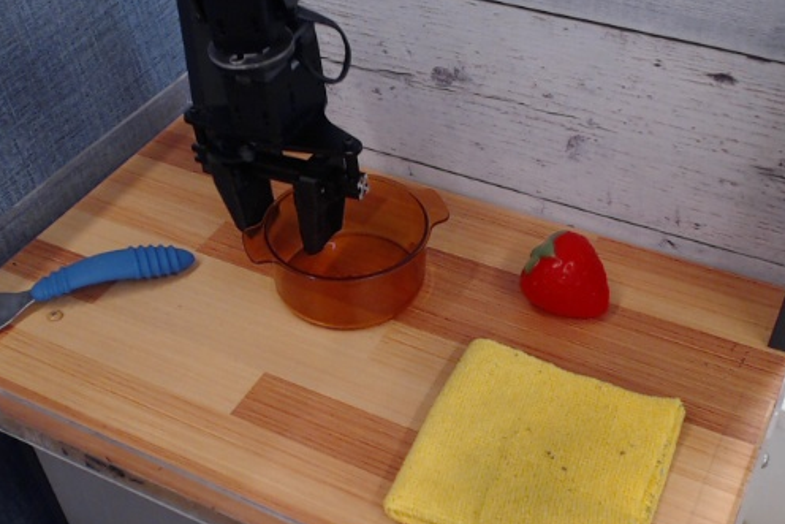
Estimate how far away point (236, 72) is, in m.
0.437
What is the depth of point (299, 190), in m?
0.478
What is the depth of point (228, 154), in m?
0.496
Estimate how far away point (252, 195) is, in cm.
51.8
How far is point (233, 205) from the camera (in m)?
0.511
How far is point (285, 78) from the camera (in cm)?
45.6
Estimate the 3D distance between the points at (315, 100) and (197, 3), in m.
0.078
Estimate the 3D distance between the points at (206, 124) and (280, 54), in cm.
6.9
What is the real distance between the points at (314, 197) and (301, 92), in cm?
5.1
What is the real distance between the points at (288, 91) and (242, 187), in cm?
6.8
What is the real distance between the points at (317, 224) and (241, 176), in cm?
5.1
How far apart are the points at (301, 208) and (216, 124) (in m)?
0.061
